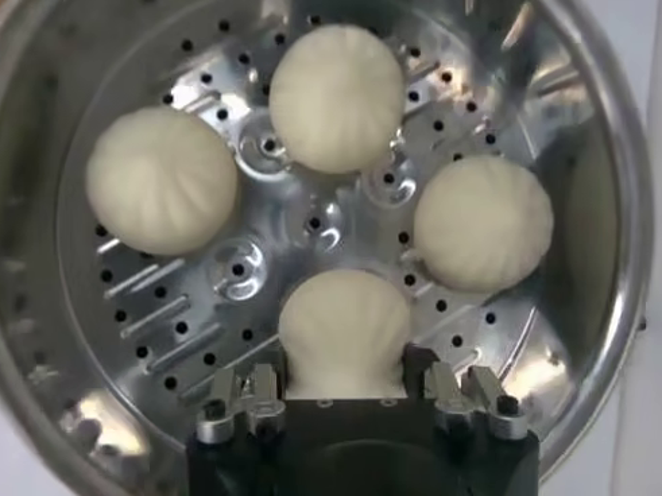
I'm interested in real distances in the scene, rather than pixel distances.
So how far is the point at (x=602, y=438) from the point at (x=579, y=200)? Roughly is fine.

12 in

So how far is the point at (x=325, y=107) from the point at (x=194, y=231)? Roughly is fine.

3 in

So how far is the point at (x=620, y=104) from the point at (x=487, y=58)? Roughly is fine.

3 in

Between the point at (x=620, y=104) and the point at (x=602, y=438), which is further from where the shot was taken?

the point at (x=602, y=438)

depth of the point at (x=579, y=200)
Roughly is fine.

9 in

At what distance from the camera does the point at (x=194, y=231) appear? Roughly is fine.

8 in

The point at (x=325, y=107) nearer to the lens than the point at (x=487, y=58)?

yes

